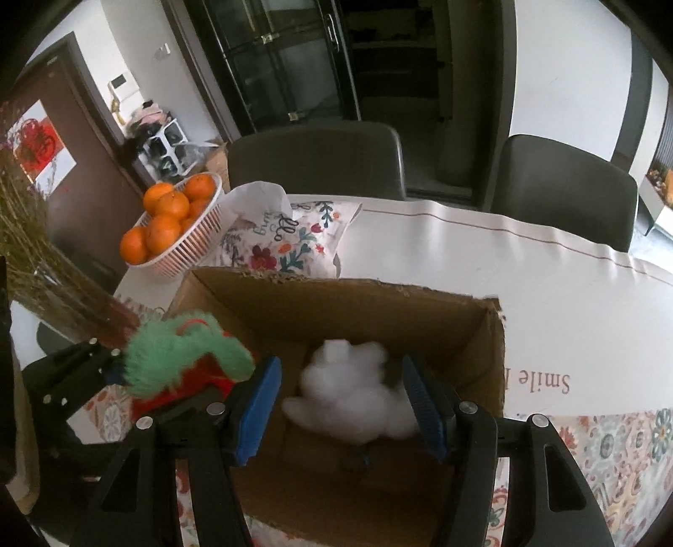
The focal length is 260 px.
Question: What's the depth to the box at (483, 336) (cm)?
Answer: The depth is 14.3 centimetres.

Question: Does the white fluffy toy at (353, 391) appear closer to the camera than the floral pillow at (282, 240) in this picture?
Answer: Yes.

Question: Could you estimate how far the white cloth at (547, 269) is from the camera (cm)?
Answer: 28.9 centimetres or so.

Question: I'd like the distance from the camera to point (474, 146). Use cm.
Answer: Approximately 113.0 centimetres.

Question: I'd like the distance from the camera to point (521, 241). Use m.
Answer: It's roughly 0.321 metres from the lens.

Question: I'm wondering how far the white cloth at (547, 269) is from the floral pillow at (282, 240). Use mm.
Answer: About 380 millimetres apart.

